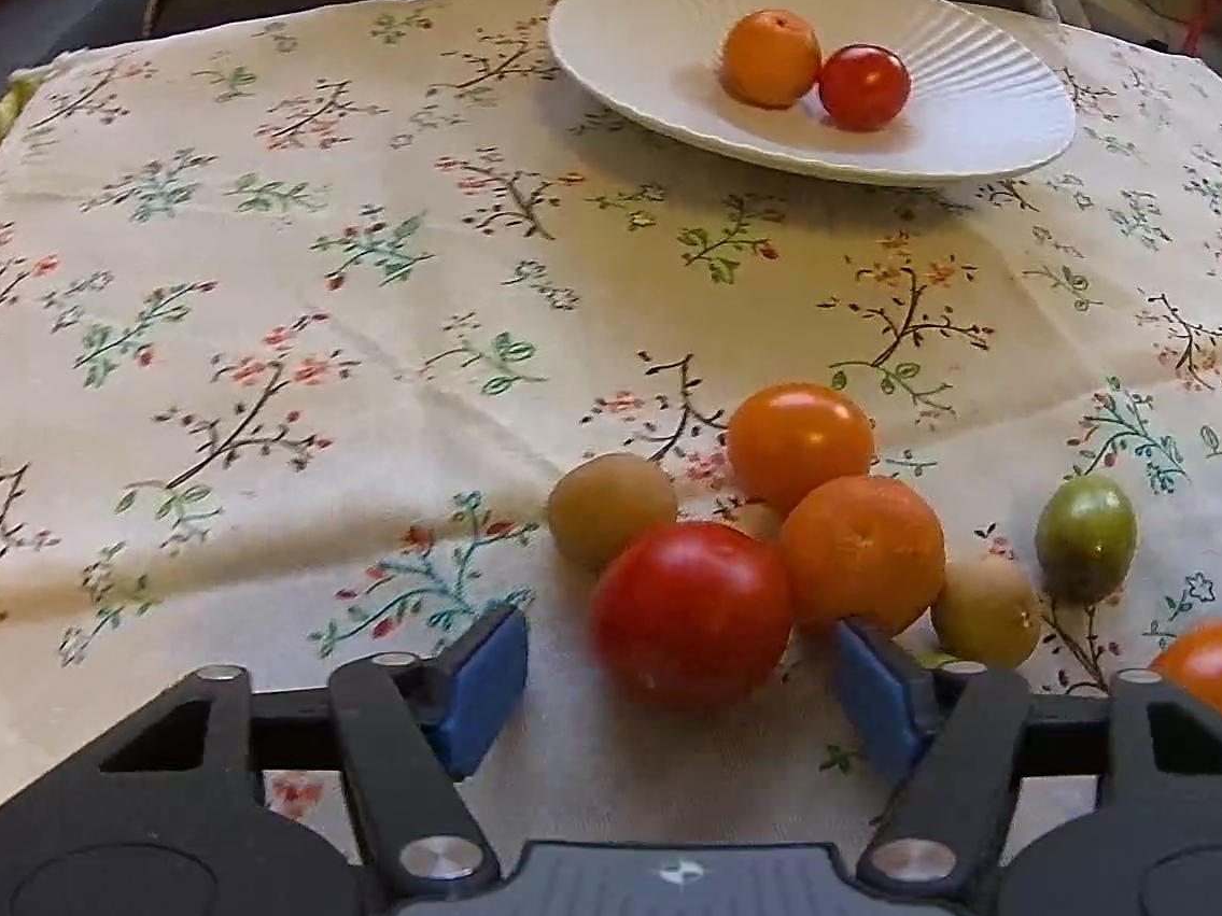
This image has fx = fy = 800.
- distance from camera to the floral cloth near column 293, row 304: 9 in.
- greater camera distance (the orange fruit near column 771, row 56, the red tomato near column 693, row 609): The orange fruit.
